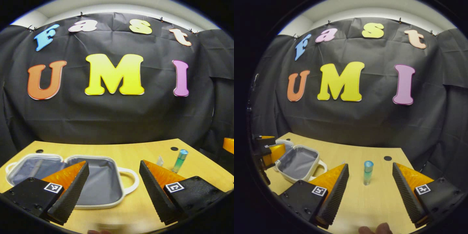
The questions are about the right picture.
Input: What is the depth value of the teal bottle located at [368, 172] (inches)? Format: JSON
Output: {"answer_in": 14.7}
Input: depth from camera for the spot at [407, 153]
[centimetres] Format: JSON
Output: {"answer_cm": 77.1}
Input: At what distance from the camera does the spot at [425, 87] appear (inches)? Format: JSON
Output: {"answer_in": 25.6}
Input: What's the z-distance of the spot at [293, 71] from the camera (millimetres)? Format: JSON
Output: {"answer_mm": 797}
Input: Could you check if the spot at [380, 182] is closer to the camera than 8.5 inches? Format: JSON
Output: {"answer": false}
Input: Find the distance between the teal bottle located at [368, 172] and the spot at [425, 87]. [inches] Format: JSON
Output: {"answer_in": 30.6}
